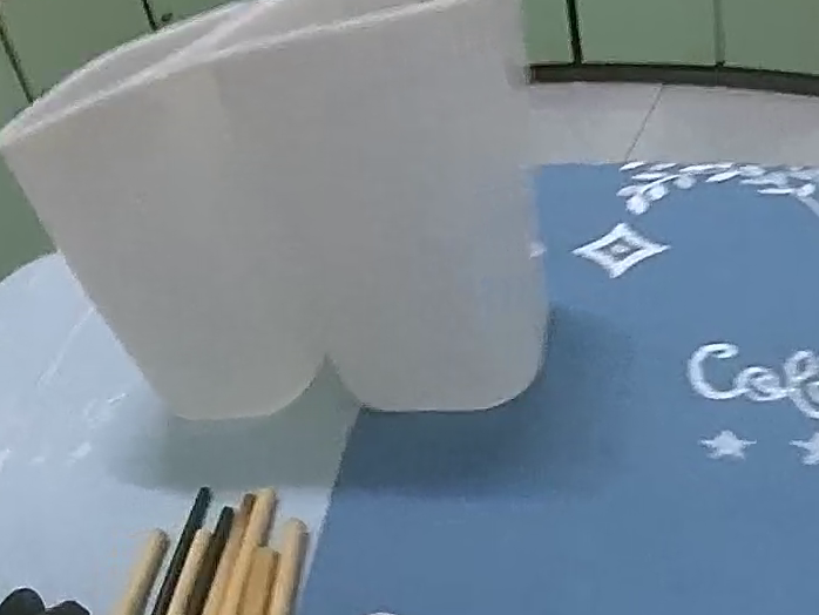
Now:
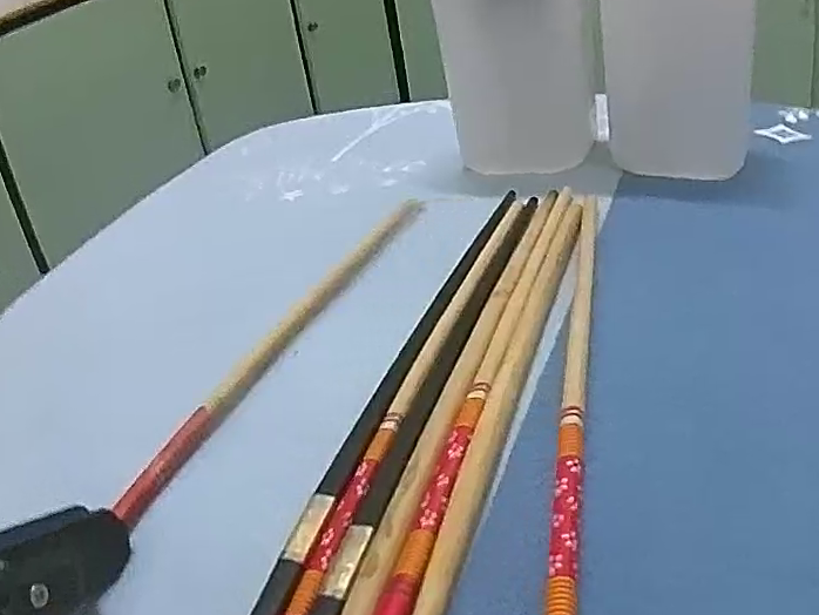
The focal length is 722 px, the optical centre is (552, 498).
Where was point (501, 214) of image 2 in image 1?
[180, 562]
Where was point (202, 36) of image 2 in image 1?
[46, 59]
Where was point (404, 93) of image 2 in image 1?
hidden
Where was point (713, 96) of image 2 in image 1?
[463, 300]
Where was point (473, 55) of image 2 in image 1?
[114, 287]
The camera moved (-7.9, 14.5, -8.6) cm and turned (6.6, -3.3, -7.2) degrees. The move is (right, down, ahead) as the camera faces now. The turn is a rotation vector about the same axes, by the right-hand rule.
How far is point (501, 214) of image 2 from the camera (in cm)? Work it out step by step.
Match in image 1: (180, 562)
Lens distortion: too large to triangulate
Depth ≈ 28.6 cm
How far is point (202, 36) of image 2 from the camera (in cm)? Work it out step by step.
Match in image 1: (46, 59)
Lens distortion: too large to triangulate
Depth ≈ 128.7 cm
